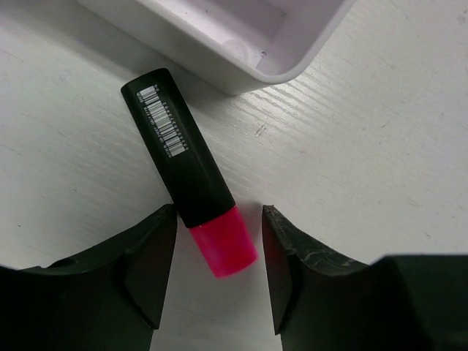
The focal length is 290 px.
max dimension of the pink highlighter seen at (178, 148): 10 centimetres
